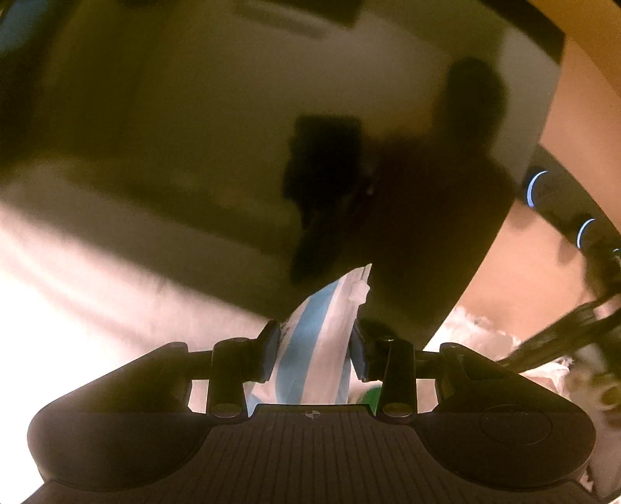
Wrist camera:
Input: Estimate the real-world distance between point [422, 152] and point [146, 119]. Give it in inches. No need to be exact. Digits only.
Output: 9
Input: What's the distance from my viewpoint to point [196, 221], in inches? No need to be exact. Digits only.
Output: 9
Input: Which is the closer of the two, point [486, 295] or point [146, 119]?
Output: point [146, 119]
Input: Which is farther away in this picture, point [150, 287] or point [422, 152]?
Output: point [150, 287]
